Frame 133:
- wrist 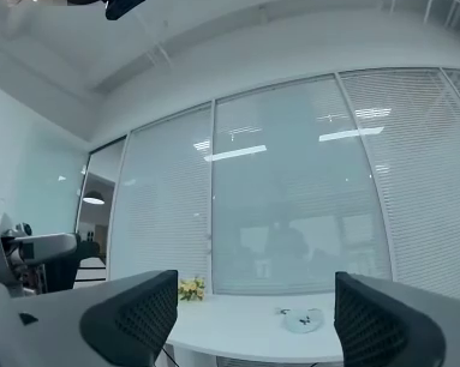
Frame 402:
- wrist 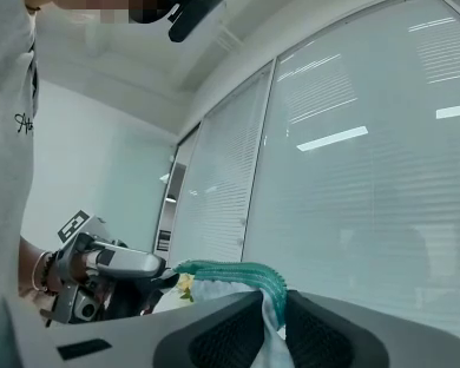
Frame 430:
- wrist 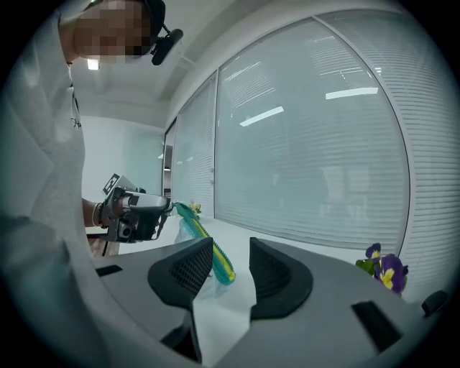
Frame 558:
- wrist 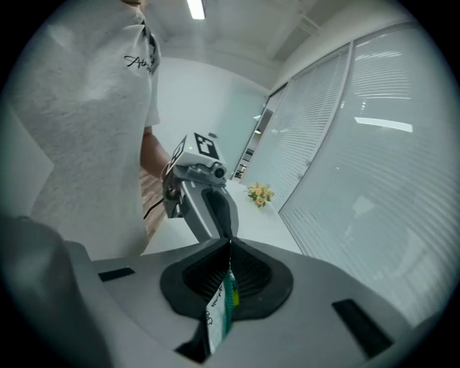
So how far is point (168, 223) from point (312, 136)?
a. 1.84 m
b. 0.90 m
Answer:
b
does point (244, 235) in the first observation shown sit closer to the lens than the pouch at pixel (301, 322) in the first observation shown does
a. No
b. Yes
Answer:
a
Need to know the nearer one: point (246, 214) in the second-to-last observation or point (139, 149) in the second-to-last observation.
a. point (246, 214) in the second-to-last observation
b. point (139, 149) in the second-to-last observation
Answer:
a
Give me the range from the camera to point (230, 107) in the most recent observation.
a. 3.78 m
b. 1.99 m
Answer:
b
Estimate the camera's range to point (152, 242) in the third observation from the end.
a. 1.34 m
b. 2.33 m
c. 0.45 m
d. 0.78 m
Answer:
b
